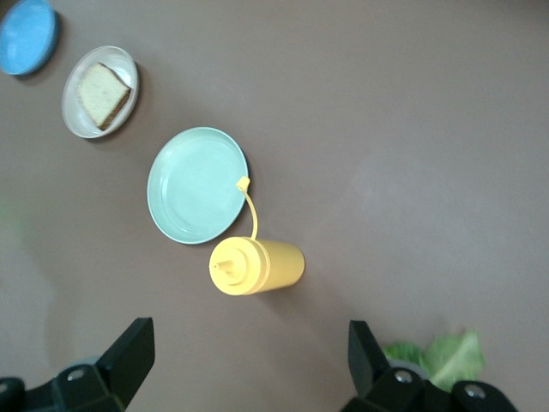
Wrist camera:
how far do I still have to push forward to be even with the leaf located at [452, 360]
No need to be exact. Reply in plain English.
207 mm along the approach axis.

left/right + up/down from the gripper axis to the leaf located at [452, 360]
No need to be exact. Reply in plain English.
Move the gripper 221 mm to the right and 146 mm down.

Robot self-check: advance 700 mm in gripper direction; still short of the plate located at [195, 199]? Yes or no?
No

